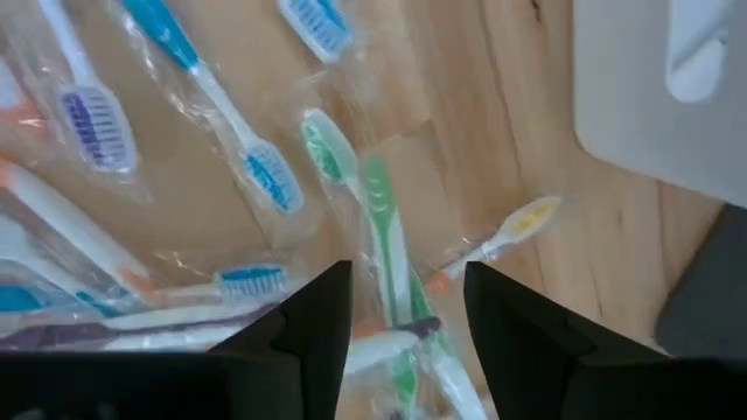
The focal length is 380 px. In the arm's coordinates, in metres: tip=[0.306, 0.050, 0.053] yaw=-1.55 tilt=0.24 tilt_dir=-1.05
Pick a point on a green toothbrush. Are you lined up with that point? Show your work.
Green toothbrush: pixel (379, 222)
Going straight down, the gripper lands at: (366, 218)
Offset right in the picture: about 0.006 m
Offset up in the picture: about -0.002 m
Picture right, in the arm's axes = (cos(yaw), sin(yaw)) = (cos(-1.55), sin(-1.55)) = (0.021, -1.000)
Picture up, in the arm's axes = (-sin(yaw), cos(yaw)) = (1.000, 0.021)
Move = offset right * picture right + offset up * picture up = 0.006 * (0.021, -1.000) + (-0.002) * (1.000, 0.021) = (-0.002, -0.006) m
Goal = tip + move = (0.306, 0.050) + (-0.002, -0.006) = (0.304, 0.044) m
Length of the move = sqrt((-0.002)^2 + (-0.006)^2) = 0.006 m
Lined up (within 0.02 m)? 0.006 < 0.02, so yes
